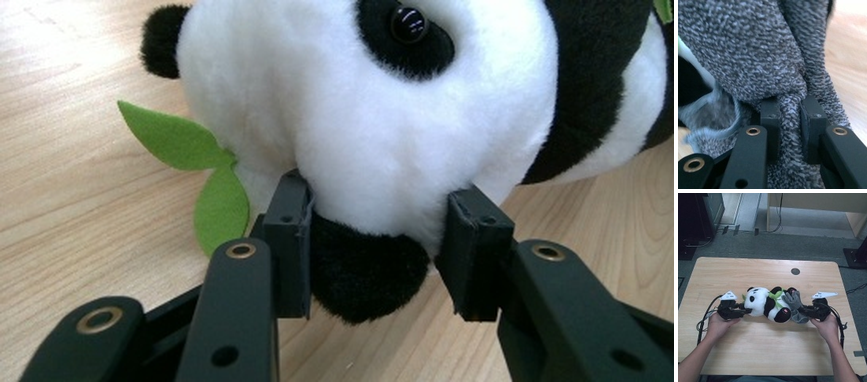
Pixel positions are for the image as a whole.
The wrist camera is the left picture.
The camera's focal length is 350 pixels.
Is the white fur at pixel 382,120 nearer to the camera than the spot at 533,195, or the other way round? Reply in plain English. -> Of the spot at 533,195 and the white fur at pixel 382,120, the lower depth value goes to the white fur at pixel 382,120.
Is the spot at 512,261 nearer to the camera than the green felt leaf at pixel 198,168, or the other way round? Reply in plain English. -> Of the green felt leaf at pixel 198,168 and the spot at 512,261, the lower depth value goes to the spot at 512,261.
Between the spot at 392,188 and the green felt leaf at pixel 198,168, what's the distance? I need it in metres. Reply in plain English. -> In the real scene, the spot at 392,188 and the green felt leaf at pixel 198,168 are separated by 0.081 m, point to point.
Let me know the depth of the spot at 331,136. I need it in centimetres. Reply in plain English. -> The camera sees the spot at 331,136 at a depth of 9.8 cm.
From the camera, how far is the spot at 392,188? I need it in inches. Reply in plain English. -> Looking through the camera, the spot at 392,188 is about 4.0 in away.
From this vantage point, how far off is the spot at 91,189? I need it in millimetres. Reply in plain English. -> From the viewpoint of this photo, the spot at 91,189 is 137 mm away.
